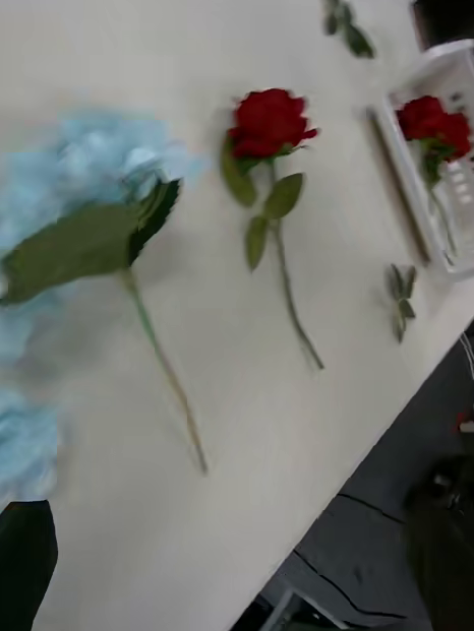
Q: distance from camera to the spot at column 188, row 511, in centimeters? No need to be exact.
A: 33 cm or so.
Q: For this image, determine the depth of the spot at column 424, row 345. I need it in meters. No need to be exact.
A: 0.69 m from the camera.
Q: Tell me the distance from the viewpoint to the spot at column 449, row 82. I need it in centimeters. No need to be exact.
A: 78 cm.
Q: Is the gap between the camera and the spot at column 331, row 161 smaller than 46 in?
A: Yep
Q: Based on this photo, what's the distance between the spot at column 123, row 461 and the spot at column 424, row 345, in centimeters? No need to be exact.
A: Around 57 cm, point to point.
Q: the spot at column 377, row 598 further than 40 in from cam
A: Yep
